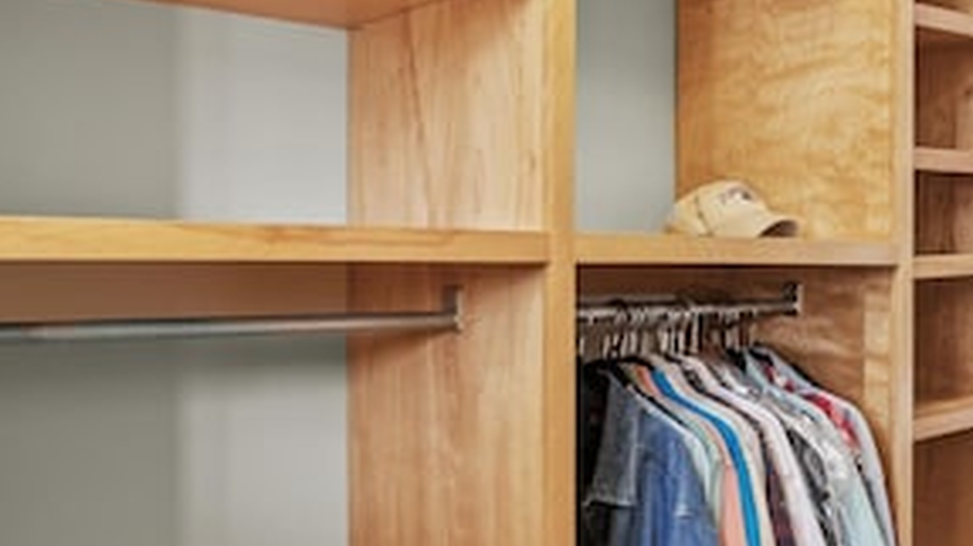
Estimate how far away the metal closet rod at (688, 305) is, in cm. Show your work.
Edge pixels: (577, 314), (803, 300)
Physical span ≈ 37.7 cm
Apparent span = √((803 - 577)² + (314 - 300)²) = 226 px
Focal length ≈ 1160 px
Distance = focal length · physical span / apparent span = 1160 · 37.7 / 226 = 193.5 cm
